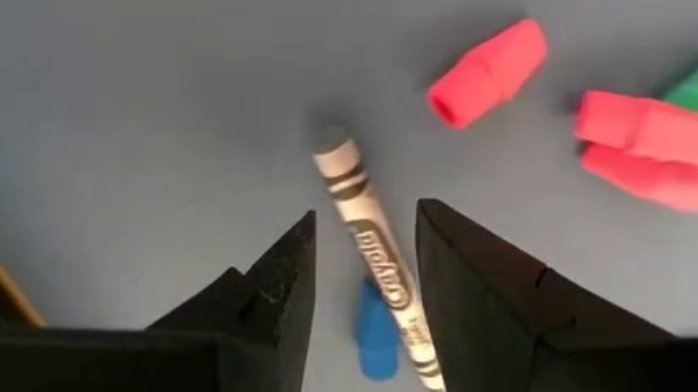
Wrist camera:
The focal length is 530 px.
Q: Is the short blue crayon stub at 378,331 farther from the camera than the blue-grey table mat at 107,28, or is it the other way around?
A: the short blue crayon stub
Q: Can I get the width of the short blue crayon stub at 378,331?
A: about 1.0cm
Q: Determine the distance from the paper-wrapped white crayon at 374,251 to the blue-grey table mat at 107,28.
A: about 7.4cm
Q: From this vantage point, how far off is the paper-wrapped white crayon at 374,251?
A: about 11.9cm
